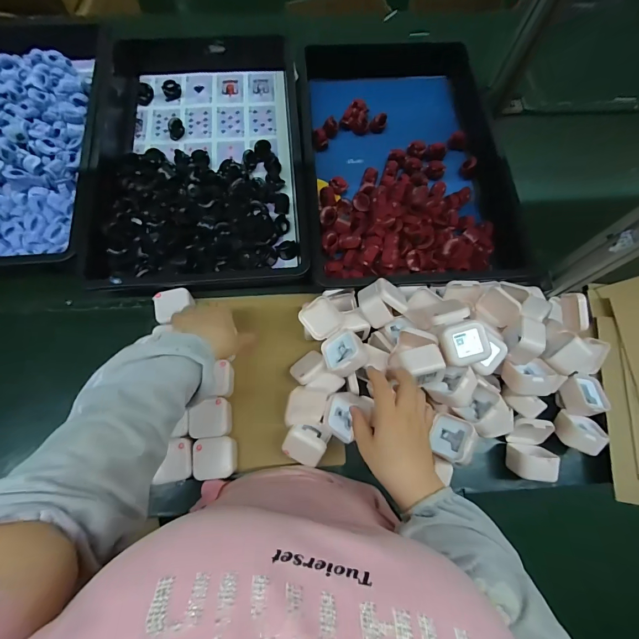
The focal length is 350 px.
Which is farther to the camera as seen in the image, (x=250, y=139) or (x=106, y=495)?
(x=250, y=139)

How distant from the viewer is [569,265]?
0.546 metres

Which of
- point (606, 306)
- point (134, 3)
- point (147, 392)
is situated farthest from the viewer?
point (134, 3)

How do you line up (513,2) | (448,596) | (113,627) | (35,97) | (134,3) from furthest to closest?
(134,3) > (513,2) > (35,97) > (448,596) > (113,627)

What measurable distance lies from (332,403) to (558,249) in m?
0.470

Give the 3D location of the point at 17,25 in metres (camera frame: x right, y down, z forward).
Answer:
(-0.711, -0.693, 0.818)

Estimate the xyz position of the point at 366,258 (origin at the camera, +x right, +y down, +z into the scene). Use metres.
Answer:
(0.078, -0.102, 0.578)

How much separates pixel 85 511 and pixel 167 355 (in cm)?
14.8

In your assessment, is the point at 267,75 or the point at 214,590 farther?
the point at 267,75

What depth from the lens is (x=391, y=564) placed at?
0.218 meters

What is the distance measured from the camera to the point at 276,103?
0.737 m

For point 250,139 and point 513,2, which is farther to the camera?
point 513,2

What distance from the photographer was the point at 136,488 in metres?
0.310

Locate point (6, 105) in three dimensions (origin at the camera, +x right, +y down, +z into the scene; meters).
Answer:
(-0.599, -0.409, 0.666)

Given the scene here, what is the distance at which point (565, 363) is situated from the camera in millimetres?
500

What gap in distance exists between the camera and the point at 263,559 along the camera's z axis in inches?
7.73

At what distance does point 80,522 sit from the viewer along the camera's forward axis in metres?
0.261

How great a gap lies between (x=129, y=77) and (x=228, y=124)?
0.795 feet

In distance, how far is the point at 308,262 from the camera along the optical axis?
56.2 centimetres

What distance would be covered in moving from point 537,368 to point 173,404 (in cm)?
48.6

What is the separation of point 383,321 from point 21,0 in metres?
1.356

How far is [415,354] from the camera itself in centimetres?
45.2

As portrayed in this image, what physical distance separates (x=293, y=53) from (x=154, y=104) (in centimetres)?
30.7
